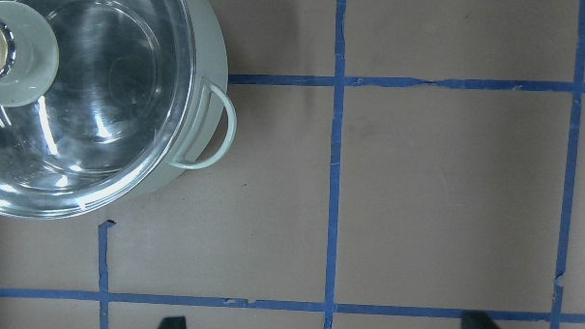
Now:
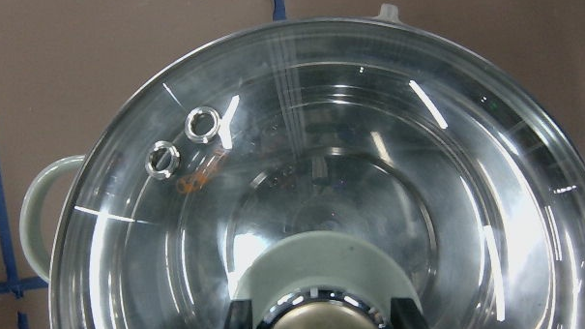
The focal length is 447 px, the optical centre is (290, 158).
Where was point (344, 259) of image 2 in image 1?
[15, 16]
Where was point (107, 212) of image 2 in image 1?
out of view
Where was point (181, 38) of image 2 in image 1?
out of view
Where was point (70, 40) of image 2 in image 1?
out of view
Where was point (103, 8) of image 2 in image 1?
out of view
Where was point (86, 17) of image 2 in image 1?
out of view
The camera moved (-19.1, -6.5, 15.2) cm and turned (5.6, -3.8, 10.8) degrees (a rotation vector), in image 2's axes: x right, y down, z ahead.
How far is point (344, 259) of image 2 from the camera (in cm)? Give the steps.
Same point in image 1: (15, 16)
Lens distortion: small
Corrected for the turn = (15, 16) rotated by (-5.6, 3.8, -10.8) degrees = (43, 115)
Disparity in x = 43 − 344 = -301 px
Pixels from centre = 43 − 290 = -247 px
Depth = (focal length × move right − pixels from centre × move ahead) / disparity = (447 × (-19.1) − (-247) × 15.2) / (-301) = (-8537.7 − (-3754.4)) / (-301) = -4783.3 / (-301) = 15.9 cm
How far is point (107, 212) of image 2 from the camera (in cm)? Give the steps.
Same point in image 1: out of view, so can't triangulate
Depth by eye ≈ 21.1 cm
